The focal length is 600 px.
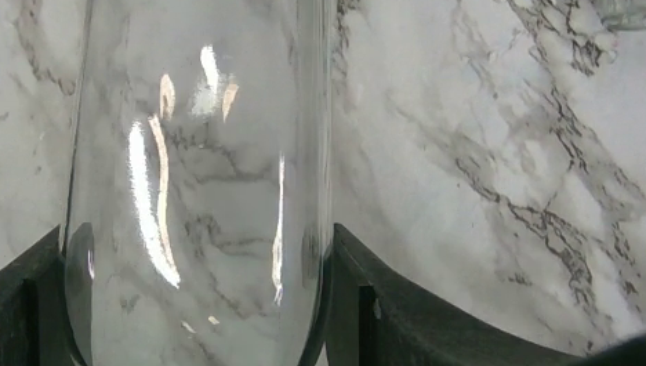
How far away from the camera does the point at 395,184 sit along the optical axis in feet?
0.770

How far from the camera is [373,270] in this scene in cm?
11.2

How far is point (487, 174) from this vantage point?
233 mm

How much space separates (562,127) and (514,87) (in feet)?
0.073

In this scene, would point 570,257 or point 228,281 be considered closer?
point 228,281

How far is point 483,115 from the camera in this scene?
0.769 ft

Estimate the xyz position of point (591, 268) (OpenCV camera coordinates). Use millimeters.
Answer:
(93, 30, 230)

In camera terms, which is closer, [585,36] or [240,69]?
[240,69]

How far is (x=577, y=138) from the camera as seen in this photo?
0.233 meters

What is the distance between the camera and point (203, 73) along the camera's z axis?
0.130 meters

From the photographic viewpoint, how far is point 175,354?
12.0 centimetres

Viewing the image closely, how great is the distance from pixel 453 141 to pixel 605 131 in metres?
0.052

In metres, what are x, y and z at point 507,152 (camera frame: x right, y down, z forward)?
(0.066, -0.011, 0.234)

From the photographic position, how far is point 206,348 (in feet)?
0.399

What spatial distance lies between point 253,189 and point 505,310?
138 millimetres

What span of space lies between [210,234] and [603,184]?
16.3 cm

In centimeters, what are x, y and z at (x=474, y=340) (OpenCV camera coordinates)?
(1.9, 2.0, 8.0)

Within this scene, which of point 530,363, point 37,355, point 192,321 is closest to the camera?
point 530,363

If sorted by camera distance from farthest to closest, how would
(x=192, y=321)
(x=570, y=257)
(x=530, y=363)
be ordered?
(x=570, y=257) > (x=192, y=321) > (x=530, y=363)

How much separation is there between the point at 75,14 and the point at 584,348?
23.8cm

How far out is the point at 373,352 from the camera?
0.294 feet

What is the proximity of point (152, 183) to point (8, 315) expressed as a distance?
0.046m
